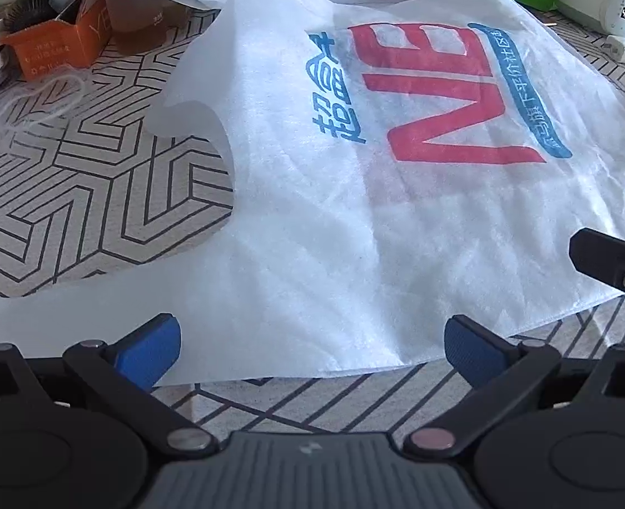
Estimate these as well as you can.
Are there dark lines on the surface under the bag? Yes, in a geometric pattern.
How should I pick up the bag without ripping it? Pinch a fold gently and lift slowly.
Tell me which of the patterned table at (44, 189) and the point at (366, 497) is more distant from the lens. the patterned table at (44, 189)
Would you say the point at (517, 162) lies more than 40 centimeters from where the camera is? no
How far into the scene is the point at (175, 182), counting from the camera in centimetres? 24.8 centimeters
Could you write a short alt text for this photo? A robot gripper hovers over a white plastic bag with printed lettering, lying on a surface with a geometric line pattern.
